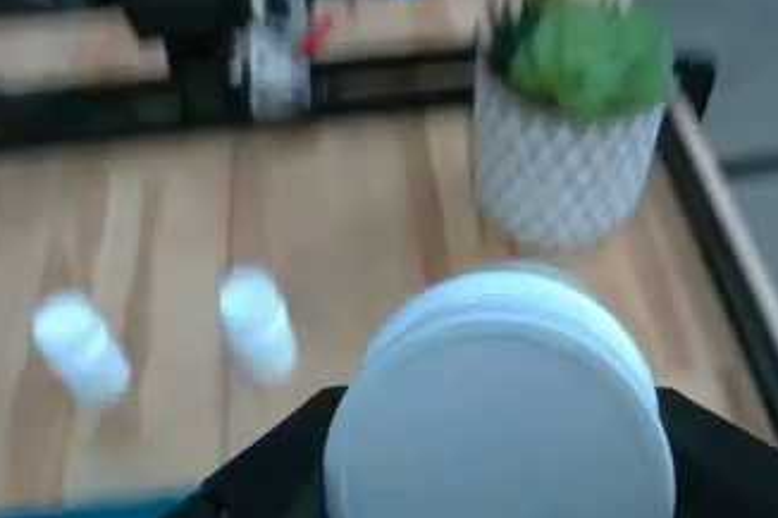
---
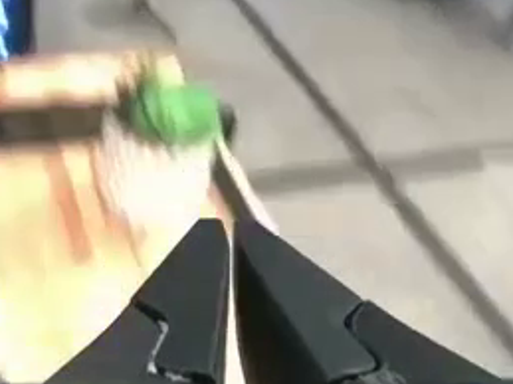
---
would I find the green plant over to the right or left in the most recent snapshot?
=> Left.
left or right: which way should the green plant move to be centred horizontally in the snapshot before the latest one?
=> Left.
